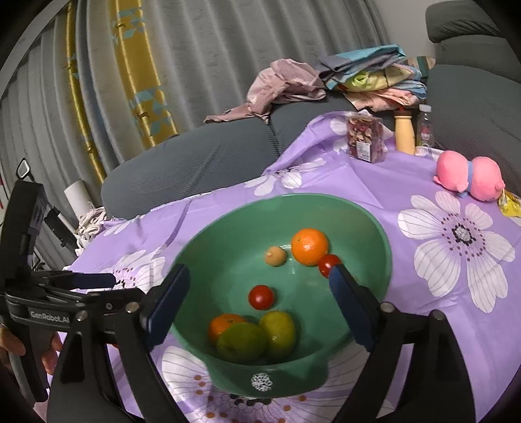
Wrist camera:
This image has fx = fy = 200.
The distance from the camera to the green-yellow fruit located at (277, 325) is 14.9 centimetres.
Of the red tomato located at (261, 297) and the cloth located at (288, 81), the more remote from the camera is the cloth.
The estimated width of the smaller orange located at (310, 244) is 4.5 centimetres.
The depth of the smaller orange located at (310, 244) is 22.1 centimetres.
